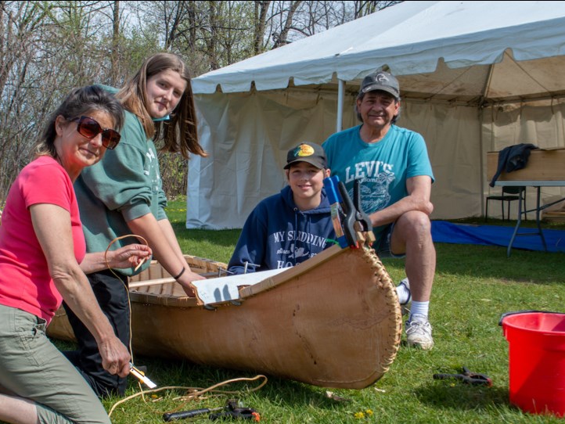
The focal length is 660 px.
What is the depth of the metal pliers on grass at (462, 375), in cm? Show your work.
Opposite edges: (433, 374), (492, 383)
True span ≈ 28.8 cm
Apparent span = sqrt((492 - 433)^2 + (383 - 374)^2) = 60 px
Distance from the camera = focal length * true span / apparent span = 660 * 28.8 / 60 = 316.8 cm
